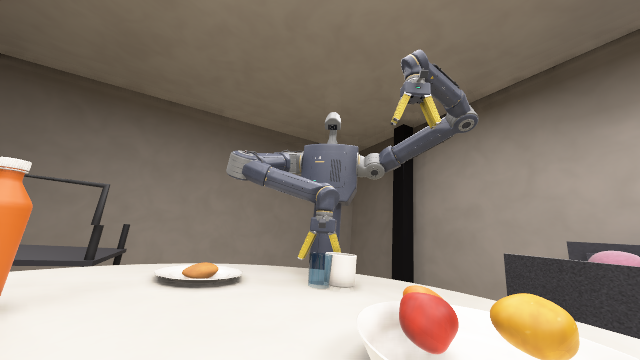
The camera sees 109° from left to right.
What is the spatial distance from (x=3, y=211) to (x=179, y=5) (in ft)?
8.604

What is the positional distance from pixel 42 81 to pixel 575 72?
647.5 cm

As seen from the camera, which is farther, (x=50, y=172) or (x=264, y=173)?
(x=50, y=172)

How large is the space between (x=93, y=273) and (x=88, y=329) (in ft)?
1.304

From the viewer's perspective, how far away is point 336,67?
109.10 inches

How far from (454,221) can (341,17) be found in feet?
9.199

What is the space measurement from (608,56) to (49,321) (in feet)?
12.365

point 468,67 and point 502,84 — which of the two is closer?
point 468,67

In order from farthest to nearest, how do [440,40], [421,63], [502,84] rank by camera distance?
[502,84], [440,40], [421,63]

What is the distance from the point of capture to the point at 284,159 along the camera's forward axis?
117.8 cm

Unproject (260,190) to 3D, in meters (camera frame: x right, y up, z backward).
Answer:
(-1.125, -0.199, -4.361)

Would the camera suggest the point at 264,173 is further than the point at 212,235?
No

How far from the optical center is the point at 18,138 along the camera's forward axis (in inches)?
118.43

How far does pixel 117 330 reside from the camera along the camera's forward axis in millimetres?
310

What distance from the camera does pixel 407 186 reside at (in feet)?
11.910

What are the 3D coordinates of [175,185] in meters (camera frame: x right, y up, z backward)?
(-2.341, -0.089, -3.736)

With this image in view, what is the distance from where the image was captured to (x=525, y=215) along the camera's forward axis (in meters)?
2.453

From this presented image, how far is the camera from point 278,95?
3457 millimetres

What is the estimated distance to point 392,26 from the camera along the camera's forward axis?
2173 mm

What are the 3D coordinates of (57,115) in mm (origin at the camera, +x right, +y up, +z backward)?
(-3662, 900, -3217)

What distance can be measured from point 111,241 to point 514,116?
5513 millimetres

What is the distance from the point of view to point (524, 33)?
2126 mm

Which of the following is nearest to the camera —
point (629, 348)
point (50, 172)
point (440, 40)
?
point (629, 348)
